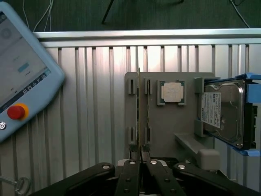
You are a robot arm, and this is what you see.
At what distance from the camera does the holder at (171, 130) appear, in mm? Roughly 370 millimetres
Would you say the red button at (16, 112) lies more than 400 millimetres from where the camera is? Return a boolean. False
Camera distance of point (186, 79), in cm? Roughly 36.7 centimetres
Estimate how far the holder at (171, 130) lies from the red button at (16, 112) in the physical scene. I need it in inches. Roughly 13.1 inches
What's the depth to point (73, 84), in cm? Roughly 37.4 centimetres
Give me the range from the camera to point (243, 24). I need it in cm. Roughly 116.7 centimetres
